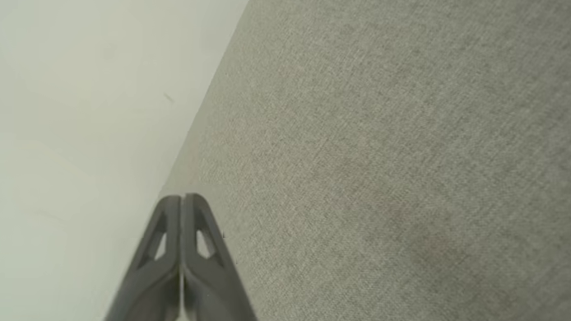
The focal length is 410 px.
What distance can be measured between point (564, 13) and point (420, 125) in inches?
2.31

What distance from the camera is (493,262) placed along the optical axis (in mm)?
146

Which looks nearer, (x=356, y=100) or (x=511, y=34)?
(x=511, y=34)

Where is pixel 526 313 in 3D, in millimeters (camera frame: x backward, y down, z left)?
(-133, 46, -72)

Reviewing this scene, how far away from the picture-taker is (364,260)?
186 mm

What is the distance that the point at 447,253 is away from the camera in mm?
159

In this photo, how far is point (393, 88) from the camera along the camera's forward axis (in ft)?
0.687

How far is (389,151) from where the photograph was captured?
19.8 cm

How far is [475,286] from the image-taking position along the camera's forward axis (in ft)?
0.483

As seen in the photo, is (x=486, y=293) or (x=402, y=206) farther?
(x=402, y=206)

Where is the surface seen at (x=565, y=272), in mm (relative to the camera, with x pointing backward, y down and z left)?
(-131, 33, -80)

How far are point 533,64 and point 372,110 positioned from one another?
69 mm

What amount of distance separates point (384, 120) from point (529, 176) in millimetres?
71

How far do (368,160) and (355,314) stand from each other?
0.237 ft

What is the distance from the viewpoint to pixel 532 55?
0.535 ft

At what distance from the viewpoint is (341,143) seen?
22.4cm

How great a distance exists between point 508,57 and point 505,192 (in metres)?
0.052

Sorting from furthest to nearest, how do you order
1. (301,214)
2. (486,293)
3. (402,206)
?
(301,214) → (402,206) → (486,293)

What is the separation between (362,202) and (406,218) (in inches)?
1.00

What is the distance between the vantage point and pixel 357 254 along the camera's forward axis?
0.190 m

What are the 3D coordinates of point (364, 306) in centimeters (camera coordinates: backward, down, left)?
(-17.6, 6.2, -3.3)

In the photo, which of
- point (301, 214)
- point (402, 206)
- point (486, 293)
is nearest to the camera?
point (486, 293)

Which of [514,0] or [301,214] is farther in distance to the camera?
[301,214]
